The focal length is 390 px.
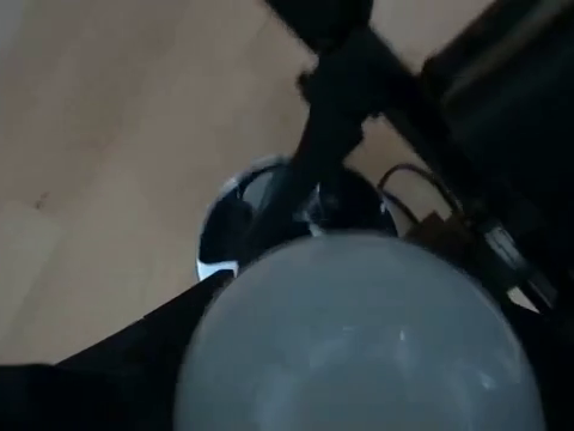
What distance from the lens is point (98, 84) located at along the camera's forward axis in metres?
0.254

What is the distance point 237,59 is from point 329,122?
159mm

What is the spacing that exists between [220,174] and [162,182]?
3.9 cm

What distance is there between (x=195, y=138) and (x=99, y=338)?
0.152 m

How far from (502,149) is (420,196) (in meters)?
0.202

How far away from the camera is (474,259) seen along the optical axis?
0.407 ft

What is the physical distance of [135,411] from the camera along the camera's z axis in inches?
2.16

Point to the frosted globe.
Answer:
(353,341)

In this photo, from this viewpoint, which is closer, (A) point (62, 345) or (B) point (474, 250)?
(B) point (474, 250)

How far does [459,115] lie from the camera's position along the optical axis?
0.070 metres

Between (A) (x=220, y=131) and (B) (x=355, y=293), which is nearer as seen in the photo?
(B) (x=355, y=293)

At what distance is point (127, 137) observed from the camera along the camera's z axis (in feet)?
0.843

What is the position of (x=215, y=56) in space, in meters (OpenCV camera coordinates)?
(-0.046, -0.103, 0.254)

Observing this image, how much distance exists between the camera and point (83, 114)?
0.837ft

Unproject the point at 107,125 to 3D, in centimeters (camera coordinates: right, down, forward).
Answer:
(-11.8, -5.9, 25.6)

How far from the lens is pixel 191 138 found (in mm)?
258

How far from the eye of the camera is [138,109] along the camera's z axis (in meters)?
0.256

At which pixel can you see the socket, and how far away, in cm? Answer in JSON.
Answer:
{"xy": [266, 222], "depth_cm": 14.3}

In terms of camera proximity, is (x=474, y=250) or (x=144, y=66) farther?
(x=144, y=66)
